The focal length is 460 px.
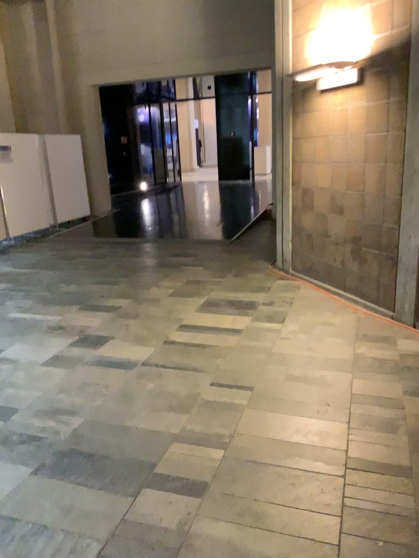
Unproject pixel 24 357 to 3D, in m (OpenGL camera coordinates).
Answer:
(-1.44, -0.66, -3.62)

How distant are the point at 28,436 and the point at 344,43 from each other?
398 cm

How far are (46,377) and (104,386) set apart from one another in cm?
48

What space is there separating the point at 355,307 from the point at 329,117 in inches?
72.6

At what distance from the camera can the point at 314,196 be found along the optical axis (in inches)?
193

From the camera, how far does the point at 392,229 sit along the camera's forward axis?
392 centimetres

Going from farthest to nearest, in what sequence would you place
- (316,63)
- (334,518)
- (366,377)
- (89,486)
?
(316,63)
(366,377)
(89,486)
(334,518)

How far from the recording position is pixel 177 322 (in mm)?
4188

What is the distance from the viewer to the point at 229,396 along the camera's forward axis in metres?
2.96

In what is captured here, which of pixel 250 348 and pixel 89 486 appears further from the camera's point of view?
pixel 250 348

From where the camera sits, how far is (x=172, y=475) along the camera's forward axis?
7.46 ft

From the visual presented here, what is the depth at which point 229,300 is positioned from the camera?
4574mm

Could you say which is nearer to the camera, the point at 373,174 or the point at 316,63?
the point at 373,174

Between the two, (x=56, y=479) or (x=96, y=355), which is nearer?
(x=56, y=479)

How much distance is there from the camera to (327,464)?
7.53ft

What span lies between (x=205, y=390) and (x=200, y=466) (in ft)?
2.44

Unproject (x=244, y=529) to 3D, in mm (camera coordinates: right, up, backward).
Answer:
(146, -1049, -1896)

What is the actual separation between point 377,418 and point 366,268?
194cm

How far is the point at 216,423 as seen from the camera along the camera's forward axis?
2686mm

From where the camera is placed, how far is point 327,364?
3.31 m

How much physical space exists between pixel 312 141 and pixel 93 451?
368cm

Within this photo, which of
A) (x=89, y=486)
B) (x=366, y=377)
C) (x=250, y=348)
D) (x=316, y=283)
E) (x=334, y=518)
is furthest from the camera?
(x=316, y=283)

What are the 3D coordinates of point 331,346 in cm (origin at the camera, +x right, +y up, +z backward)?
(95, -57, -359)
